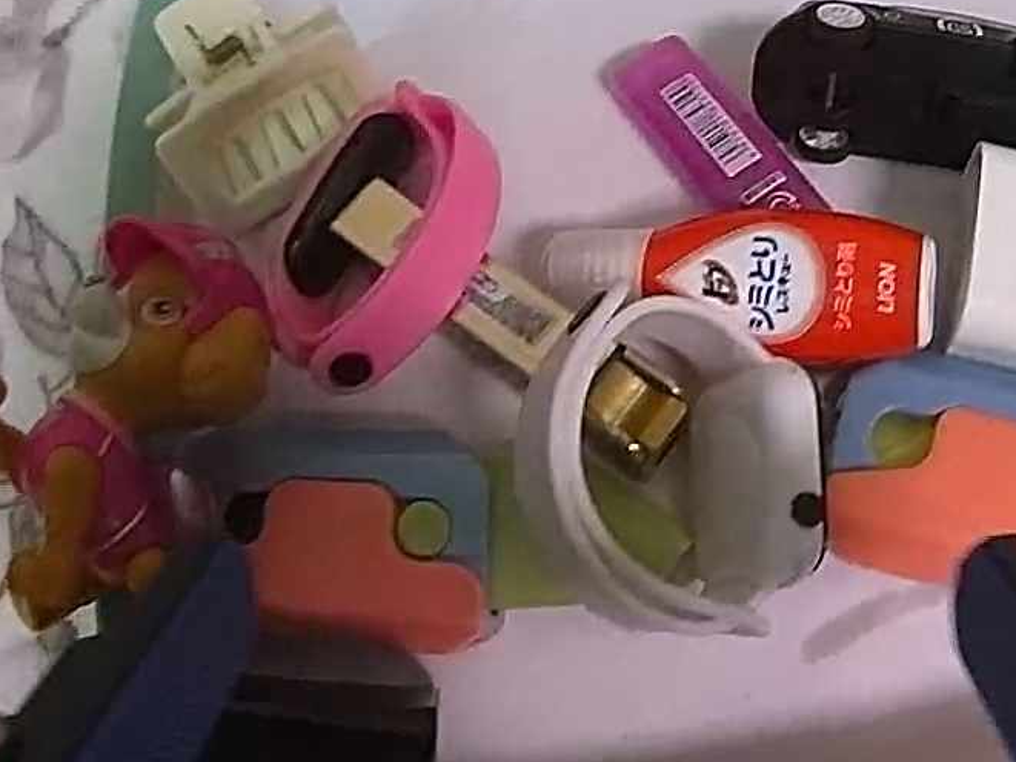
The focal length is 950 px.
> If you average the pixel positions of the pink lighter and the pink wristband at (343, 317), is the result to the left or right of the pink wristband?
right
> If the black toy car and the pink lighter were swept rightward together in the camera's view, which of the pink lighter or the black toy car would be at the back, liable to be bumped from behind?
the pink lighter
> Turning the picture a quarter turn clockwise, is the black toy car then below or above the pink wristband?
below
